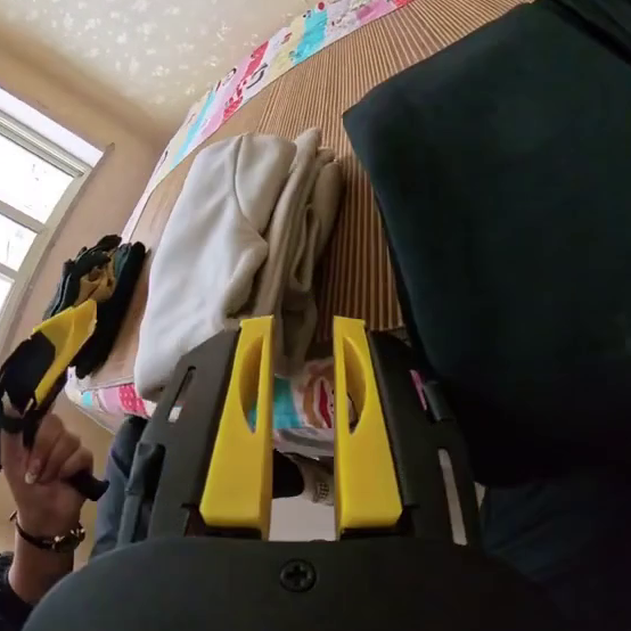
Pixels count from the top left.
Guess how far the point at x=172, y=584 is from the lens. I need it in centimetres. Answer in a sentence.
The point at x=172, y=584 appears at a camera distance of 3.8 cm.
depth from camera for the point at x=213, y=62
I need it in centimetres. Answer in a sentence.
The camera is separated from the point at x=213, y=62 by 128.6 cm.
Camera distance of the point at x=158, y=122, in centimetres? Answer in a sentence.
The point at x=158, y=122 sits 160.9 cm from the camera.
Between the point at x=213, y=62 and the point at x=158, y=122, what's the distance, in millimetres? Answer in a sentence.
The point at x=213, y=62 and the point at x=158, y=122 are 554 mm apart.
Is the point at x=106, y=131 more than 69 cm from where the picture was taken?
Yes.
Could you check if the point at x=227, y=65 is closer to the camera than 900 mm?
No.
